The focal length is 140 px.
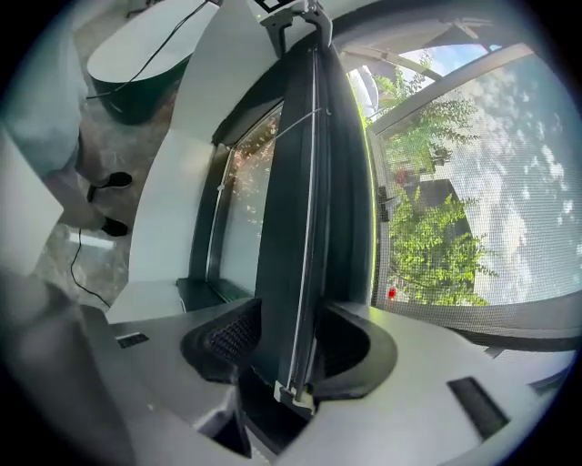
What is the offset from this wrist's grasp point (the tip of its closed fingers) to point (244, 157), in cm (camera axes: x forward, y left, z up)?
(52.4, 22.1, 42.2)

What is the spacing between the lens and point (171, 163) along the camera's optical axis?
51.9 centimetres

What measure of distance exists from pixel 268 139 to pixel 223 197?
0.36 metres

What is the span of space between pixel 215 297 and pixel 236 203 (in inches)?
15.64

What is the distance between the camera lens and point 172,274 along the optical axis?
0.53m

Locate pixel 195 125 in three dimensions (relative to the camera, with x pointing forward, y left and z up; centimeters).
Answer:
(51.8, 47.8, 53.4)

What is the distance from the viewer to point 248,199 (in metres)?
0.53

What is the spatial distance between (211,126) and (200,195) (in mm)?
348

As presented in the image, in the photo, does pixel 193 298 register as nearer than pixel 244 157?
Yes

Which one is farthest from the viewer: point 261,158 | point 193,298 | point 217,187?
point 217,187

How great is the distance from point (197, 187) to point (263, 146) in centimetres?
39.2

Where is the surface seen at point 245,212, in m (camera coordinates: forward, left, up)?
(0.528, 0.171, 0.070)

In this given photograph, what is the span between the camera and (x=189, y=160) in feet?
1.89

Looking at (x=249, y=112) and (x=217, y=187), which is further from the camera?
(x=217, y=187)

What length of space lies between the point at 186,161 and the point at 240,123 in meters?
0.33

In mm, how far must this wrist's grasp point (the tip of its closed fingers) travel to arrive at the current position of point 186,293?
532

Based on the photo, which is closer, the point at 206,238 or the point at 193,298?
the point at 193,298

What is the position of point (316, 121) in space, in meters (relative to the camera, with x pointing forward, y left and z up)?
(0.125, -0.028, 0.117)

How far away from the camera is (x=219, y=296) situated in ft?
1.48

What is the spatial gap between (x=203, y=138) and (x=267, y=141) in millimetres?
421

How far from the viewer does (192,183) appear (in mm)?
596

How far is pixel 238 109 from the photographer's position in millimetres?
448

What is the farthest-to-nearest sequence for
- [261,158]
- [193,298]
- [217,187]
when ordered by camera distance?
[217,187] → [261,158] → [193,298]

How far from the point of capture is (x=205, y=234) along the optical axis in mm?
619

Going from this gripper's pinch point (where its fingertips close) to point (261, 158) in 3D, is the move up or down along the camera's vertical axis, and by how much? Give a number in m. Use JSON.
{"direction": "up", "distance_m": 0.341}

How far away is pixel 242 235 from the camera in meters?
0.52
